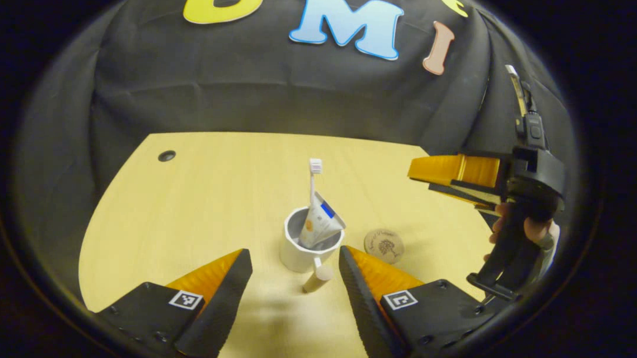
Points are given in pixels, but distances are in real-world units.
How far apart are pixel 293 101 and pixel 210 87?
0.991 ft

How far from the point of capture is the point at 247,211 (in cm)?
35.6

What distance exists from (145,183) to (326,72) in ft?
2.264

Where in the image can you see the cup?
[319, 276]

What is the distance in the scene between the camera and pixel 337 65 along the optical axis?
543 millimetres

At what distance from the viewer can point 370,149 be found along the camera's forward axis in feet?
2.328

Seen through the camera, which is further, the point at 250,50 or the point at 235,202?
the point at 250,50

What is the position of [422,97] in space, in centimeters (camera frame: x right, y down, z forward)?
(49.3, -41.3, 69.2)

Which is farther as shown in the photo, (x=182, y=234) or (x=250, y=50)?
(x=250, y=50)

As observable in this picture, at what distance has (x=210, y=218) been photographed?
0.317 metres

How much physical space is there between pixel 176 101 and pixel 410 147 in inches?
41.07

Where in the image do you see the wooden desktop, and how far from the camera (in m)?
(203, 205), 0.338 m

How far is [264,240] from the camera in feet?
1.040

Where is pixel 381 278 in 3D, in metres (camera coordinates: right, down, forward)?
(0.042, 0.072, 0.100)

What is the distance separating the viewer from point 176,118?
19.98 inches

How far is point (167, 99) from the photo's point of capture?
0.450 m

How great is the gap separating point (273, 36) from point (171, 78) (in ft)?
1.299

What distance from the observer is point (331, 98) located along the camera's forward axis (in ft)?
2.046

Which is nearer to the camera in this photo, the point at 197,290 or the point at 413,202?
the point at 197,290
